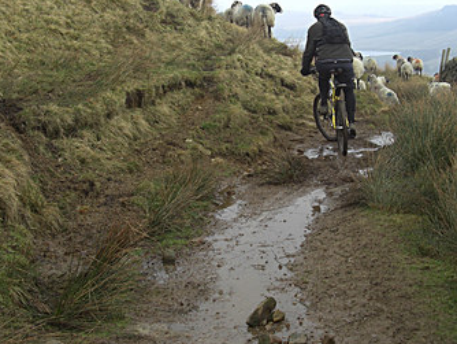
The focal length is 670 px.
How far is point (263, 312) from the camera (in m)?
4.836
